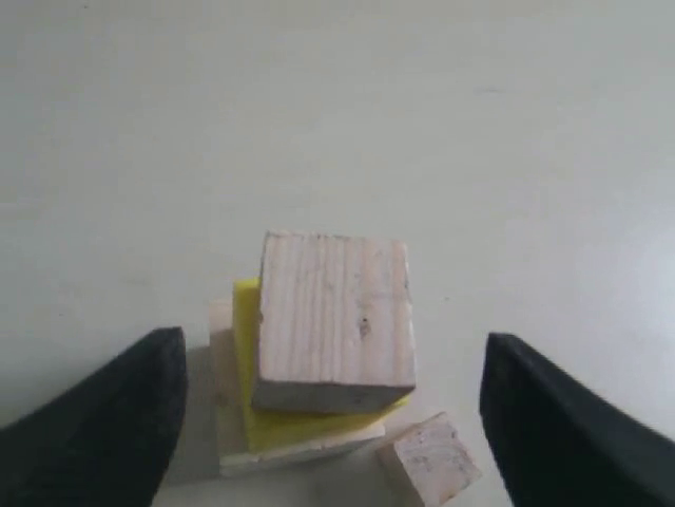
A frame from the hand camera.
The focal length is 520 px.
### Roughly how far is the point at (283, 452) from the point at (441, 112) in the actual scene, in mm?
338 mm

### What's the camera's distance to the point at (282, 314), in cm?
16.2 cm

